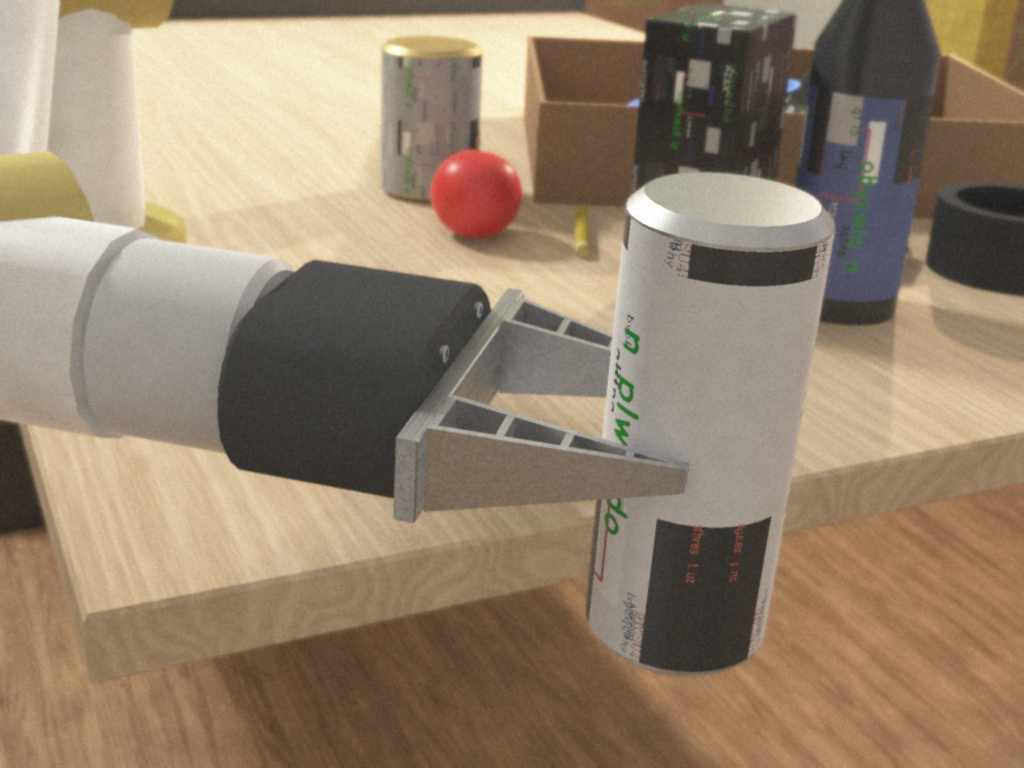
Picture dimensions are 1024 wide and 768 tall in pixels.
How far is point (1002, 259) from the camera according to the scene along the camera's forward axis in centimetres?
82.7

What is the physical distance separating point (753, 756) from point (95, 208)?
103.5 centimetres

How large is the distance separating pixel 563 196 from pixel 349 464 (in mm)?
650

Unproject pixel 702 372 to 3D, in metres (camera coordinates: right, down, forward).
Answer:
(0.048, -0.003, 0.327)

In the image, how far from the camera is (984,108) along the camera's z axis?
114.0 centimetres

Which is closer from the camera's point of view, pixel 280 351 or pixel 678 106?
pixel 280 351

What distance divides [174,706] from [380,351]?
1.275m

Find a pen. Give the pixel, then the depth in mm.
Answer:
(582, 231), 884 mm

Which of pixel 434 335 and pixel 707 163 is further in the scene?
pixel 707 163

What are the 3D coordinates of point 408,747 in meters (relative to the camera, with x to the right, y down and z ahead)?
(-0.115, 0.405, 1.463)

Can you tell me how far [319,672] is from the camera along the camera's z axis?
1.581m

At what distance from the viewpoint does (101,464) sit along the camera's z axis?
569mm

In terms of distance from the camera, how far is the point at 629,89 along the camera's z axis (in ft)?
4.060

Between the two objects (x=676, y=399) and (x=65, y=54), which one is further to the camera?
(x=65, y=54)

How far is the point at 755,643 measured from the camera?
0.374 metres

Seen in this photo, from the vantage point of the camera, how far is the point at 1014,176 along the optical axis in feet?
3.196

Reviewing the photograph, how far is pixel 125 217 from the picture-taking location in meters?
0.750

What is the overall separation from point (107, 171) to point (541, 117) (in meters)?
0.337
